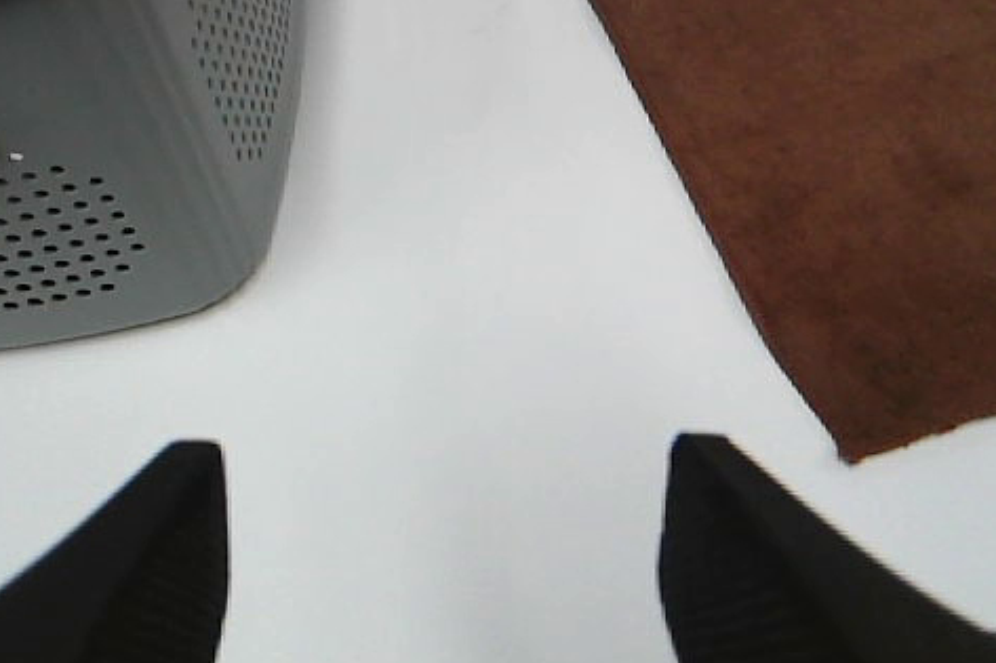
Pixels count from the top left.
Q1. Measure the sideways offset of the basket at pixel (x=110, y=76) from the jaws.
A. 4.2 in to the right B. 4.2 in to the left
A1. B.

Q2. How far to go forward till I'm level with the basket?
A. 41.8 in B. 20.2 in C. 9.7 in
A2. C.

